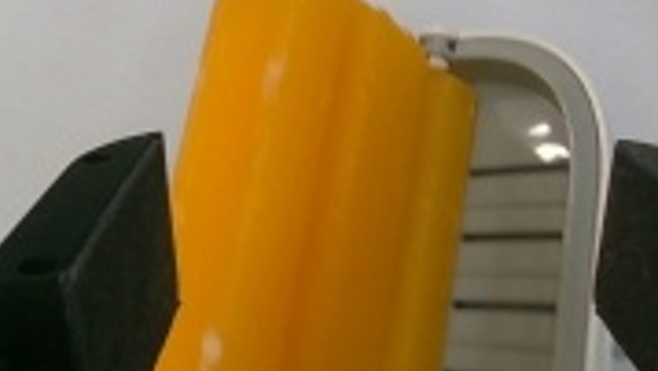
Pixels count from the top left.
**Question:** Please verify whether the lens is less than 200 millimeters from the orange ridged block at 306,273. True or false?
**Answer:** true

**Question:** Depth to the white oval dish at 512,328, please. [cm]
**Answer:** about 17.8 centimeters

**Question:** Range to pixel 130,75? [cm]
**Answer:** about 26.5 centimeters

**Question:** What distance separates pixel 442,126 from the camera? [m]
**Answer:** about 0.190 meters

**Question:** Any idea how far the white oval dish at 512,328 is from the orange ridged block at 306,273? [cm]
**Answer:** about 5.2 centimeters

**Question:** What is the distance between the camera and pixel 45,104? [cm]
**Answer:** about 26.6 centimeters

